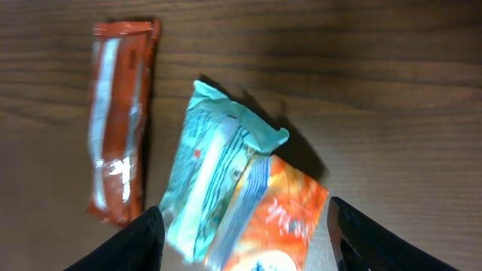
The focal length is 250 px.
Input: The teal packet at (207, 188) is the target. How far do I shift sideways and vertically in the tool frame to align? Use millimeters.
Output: 20 mm to the left and 25 mm down
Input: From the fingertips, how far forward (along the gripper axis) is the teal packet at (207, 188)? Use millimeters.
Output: approximately 55 mm
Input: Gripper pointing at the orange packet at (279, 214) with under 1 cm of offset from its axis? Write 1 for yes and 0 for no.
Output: 0
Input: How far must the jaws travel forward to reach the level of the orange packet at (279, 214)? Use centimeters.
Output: approximately 3.2 cm
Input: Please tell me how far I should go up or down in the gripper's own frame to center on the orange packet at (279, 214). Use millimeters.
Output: 24 mm down
